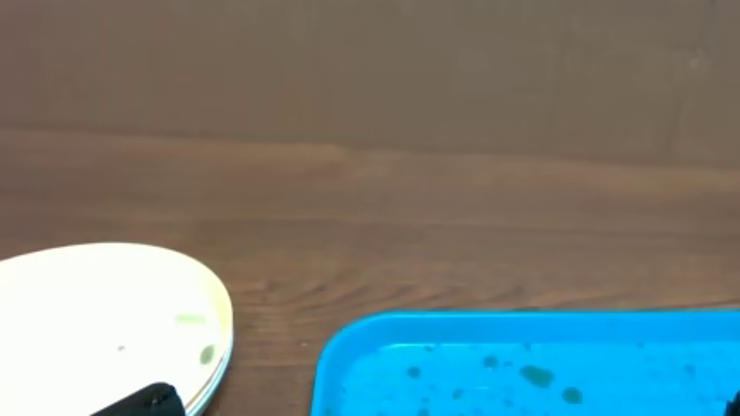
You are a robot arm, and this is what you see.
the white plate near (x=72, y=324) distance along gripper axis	7.5 inches
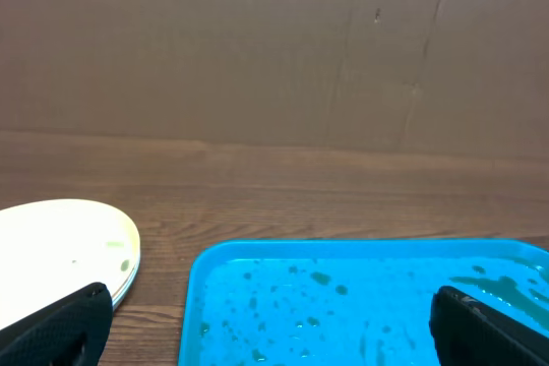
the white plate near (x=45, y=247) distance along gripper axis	7.5 inches
